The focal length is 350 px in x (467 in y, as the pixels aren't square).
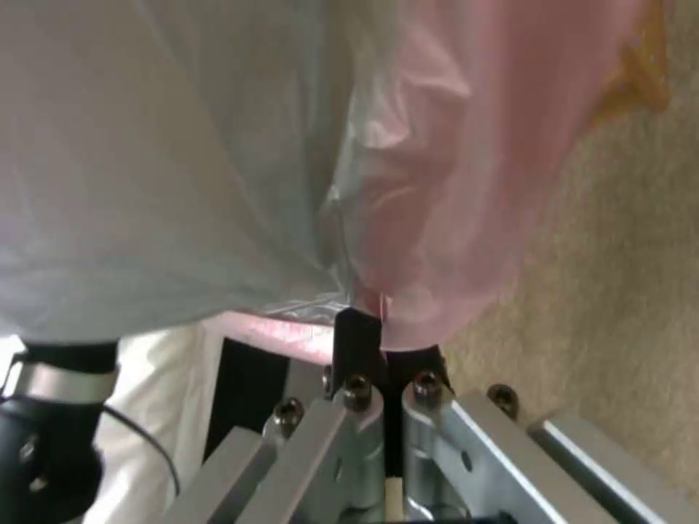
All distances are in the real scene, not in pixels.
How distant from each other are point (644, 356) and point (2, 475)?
1.701 ft

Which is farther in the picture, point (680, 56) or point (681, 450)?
point (680, 56)

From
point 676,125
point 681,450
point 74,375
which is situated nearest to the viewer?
point 74,375

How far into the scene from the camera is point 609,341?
1.299 ft

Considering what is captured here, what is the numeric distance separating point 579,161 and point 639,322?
0.573 feet

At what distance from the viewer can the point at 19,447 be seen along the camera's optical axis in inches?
7.04

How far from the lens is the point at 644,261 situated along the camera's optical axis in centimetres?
38.6

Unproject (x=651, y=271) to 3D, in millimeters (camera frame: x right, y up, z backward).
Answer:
(325, -11, -379)

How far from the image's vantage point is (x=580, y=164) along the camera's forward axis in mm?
467

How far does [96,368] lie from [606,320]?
484 mm

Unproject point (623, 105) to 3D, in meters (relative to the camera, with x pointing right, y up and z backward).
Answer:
(0.331, 0.140, -0.426)

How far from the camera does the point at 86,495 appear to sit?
19.5 cm

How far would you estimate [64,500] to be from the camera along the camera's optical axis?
186mm

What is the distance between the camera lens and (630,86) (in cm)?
40.2

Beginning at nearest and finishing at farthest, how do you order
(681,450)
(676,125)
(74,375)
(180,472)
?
(74,375) → (681,450) → (676,125) → (180,472)

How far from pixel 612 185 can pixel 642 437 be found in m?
0.218

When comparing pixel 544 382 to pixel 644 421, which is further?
pixel 544 382

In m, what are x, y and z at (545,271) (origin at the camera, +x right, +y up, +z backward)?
(0.263, -0.012, -0.477)

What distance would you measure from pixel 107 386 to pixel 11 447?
0.143 feet

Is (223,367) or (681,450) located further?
(223,367)

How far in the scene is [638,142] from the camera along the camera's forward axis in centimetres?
41.7

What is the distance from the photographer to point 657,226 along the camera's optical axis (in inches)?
15.10

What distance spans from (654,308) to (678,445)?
0.332 feet
